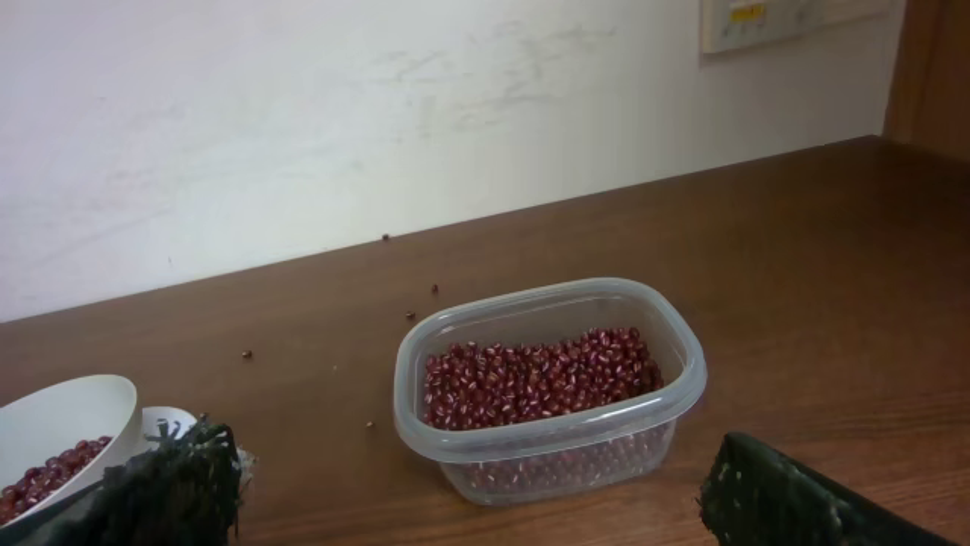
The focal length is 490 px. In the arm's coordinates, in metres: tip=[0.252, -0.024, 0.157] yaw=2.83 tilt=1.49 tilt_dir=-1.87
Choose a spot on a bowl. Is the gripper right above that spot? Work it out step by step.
Bowl: at (540, 460)
Where the gripper would land: below the image
Error right in the image ≈ 0.005 m
Error up in the image ≈ 0.099 m
Image right, in the arm's axes = (cos(yaw), sin(yaw)) = (cos(2.83), sin(2.83)) = (-0.952, 0.307)
Image up, in the arm's axes = (-sin(yaw), cos(yaw)) = (-0.307, -0.952)
Move = error right · image right + error up · image up = 0.005 · (-0.952, 0.307) + 0.099 · (-0.307, -0.952) = (-0.035, -0.093) m
Goal = tip + move = (0.252, -0.024) + (-0.035, -0.093) = (0.217, -0.117) m
Length of the move = √((-0.035)² + (-0.093)²) = 0.099 m
Lined up (within 0.02 m)? 0.099 ≥ 0.02, so no
